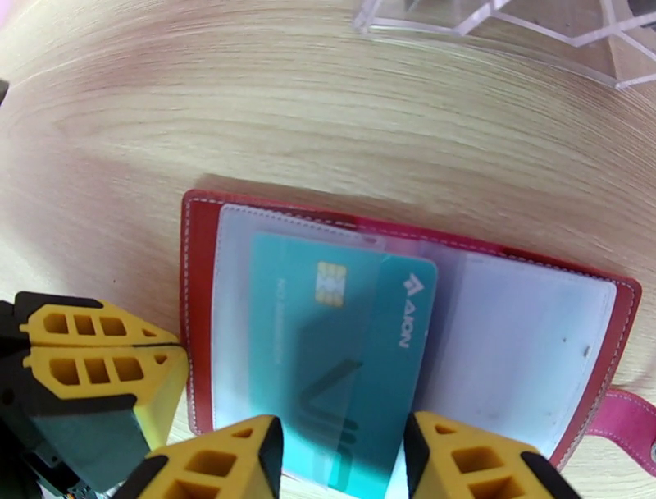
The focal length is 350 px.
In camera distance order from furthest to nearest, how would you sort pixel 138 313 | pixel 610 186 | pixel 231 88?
pixel 138 313 → pixel 231 88 → pixel 610 186

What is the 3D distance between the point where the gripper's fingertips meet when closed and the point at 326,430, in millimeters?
9

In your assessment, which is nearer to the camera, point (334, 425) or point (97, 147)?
point (334, 425)

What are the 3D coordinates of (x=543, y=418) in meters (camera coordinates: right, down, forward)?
(0.068, 0.053, 0.089)

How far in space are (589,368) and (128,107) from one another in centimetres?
19.9

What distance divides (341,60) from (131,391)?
118 mm

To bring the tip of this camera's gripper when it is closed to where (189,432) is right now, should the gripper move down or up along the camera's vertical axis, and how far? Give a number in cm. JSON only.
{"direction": "down", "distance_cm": 3.1}

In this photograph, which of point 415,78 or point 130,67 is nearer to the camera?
point 415,78

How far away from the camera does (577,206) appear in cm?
8.5

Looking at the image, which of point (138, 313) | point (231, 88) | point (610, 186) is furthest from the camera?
point (138, 313)

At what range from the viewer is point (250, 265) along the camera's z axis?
0.322ft

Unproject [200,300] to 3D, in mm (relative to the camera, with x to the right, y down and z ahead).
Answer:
(-46, 14, 109)

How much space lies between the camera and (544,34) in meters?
0.077

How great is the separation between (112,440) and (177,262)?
6.9cm

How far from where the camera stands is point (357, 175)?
99 millimetres

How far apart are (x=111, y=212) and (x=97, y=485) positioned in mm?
111

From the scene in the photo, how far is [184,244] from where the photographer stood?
0.353 ft

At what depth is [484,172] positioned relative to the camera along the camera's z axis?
90mm

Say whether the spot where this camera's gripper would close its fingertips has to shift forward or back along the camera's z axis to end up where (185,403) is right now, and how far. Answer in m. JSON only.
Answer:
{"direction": "forward", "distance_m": 0.038}

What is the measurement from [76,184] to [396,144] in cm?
14.8

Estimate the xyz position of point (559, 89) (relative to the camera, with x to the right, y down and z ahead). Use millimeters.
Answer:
(69, -52, 80)

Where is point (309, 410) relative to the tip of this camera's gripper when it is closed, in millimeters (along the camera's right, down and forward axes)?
(-11, -3, 7)

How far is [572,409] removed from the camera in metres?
0.087

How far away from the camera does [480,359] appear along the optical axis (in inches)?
3.54

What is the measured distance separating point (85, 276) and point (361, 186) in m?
0.137

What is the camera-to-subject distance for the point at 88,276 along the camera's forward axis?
13.2 centimetres
